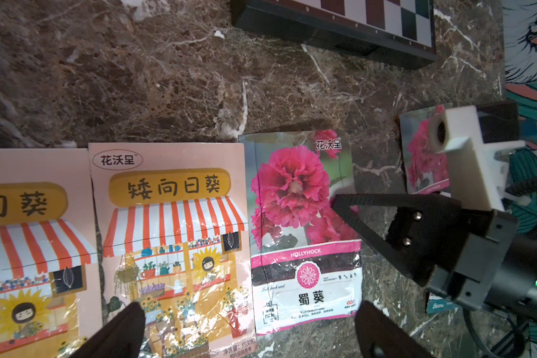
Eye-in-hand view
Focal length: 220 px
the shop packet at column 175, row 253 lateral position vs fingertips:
left 2.2 inches
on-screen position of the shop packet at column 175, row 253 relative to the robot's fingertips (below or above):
above
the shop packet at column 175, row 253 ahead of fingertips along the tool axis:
2.6 inches
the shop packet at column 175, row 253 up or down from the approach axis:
down
